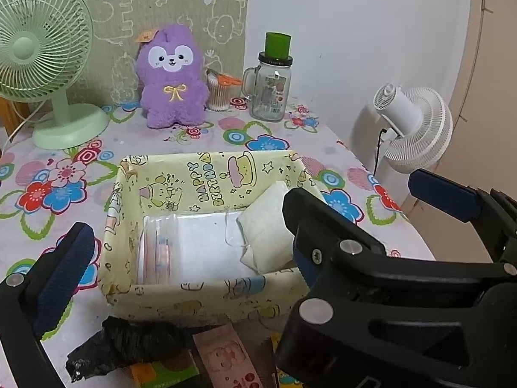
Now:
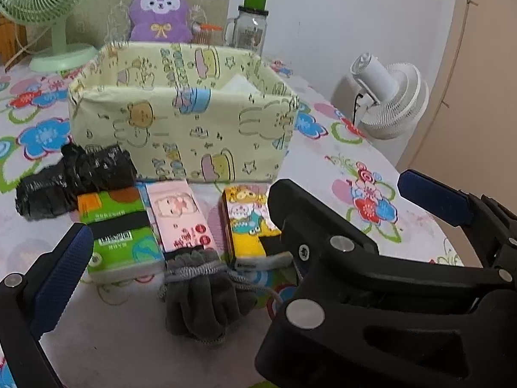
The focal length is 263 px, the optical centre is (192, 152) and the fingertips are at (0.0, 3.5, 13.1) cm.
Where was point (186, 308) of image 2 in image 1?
out of view
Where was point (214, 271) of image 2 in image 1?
out of view
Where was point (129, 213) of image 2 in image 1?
[185, 380]
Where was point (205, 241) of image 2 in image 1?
[255, 387]
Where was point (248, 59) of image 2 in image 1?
[288, 162]
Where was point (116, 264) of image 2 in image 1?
out of view
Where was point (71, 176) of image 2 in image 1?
[120, 349]
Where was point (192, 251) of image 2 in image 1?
out of view
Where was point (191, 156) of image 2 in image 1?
[238, 313]
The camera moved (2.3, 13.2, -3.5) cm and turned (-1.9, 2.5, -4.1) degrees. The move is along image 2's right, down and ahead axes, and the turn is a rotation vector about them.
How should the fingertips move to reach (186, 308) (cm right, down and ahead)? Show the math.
Match in image 1: out of view, so can't triangulate
Depth by eye ≈ 13.2 cm
Right of the camera ≈ -0.3 cm
Down from the camera ≈ 8.9 cm
Offset = (right, down, depth) - fingertips = (-0.3, 8.9, 13.2) - (0.0, 3.5, 13.1) = (-0.3, 5.4, 0.1) cm
If I closed now, would that point be between the fingertips? no
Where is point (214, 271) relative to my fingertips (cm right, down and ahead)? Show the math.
Match in image 1: out of view, so can't triangulate
Depth by eye ≈ 14.8 cm
Right of the camera ≈ 1.3 cm
Down from the camera ≈ 7.2 cm
Offset = (right, down, depth) - fingertips = (1.3, 7.2, 14.8) - (0.0, 3.5, 13.1) = (1.3, 3.7, 1.7) cm
If I closed now, would that point be between the fingertips? no
